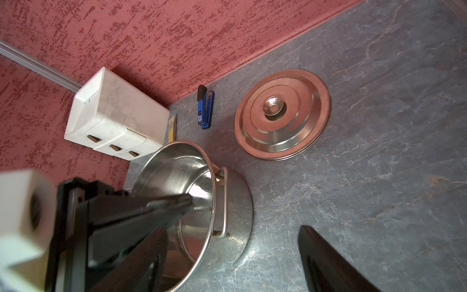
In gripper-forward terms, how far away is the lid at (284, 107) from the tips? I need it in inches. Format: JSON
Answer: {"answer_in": 14.0}
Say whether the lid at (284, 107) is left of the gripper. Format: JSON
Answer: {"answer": false}
